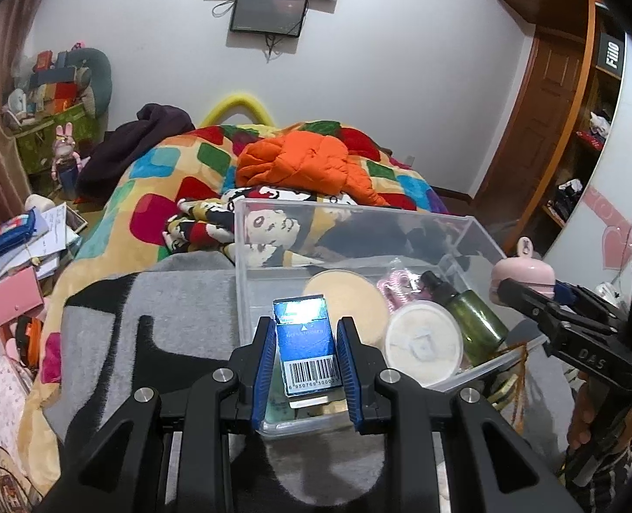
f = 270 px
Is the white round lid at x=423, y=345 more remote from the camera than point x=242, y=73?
No.
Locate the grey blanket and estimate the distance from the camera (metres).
x=186, y=299, 0.201 m
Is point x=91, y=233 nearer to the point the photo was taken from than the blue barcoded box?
No.
